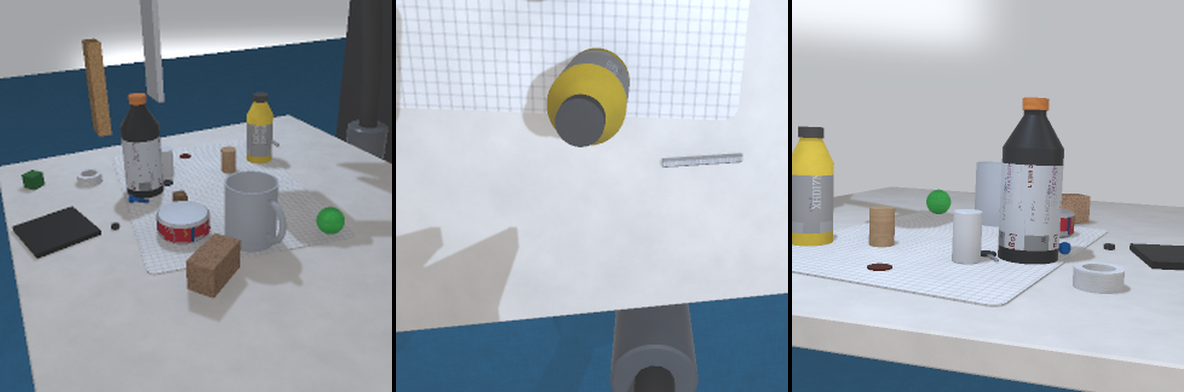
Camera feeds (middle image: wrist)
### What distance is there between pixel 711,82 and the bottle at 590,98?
It's about 16.0cm.

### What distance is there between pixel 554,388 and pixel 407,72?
It's about 116.0cm.

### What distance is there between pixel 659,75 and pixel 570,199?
It's about 13.9cm.

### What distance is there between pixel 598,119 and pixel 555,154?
It's about 16.5cm.

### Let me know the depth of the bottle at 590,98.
Depth: 34.0cm.

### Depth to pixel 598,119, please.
The camera is 33.6cm from pixel 598,119.

